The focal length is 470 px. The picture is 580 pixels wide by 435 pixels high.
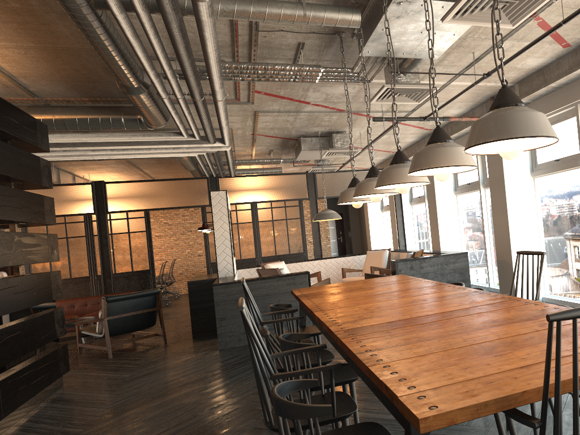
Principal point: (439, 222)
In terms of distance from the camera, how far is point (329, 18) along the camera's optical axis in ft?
11.2

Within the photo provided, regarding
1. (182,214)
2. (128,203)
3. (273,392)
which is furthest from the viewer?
(182,214)

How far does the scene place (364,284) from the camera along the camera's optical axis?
4.47 meters

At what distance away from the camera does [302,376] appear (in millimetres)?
2806

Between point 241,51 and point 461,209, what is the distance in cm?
573

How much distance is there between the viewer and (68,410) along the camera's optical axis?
409 centimetres

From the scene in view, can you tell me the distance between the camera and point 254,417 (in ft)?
11.4

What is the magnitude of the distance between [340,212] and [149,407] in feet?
46.9

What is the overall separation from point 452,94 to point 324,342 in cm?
376

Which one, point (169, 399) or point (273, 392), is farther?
point (169, 399)

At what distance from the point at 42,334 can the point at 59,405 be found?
68 centimetres

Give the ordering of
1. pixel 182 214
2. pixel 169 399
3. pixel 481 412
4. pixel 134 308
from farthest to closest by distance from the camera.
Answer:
pixel 182 214
pixel 134 308
pixel 169 399
pixel 481 412

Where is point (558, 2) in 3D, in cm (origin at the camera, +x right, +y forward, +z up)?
(102, 408, 190)

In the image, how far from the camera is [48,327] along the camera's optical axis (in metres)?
4.55

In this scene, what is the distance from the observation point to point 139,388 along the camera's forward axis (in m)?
4.53

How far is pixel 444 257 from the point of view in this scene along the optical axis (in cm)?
707

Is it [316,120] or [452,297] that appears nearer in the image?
[452,297]

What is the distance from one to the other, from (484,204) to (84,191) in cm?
752

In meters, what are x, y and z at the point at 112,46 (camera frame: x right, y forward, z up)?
(-2.37, 3.41, 1.28)

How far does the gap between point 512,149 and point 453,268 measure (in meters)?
5.45

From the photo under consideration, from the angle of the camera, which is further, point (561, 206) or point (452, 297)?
point (561, 206)

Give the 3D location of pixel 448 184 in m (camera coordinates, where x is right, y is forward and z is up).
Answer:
(0.19, 9.55, 0.76)

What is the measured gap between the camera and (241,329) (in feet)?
19.6
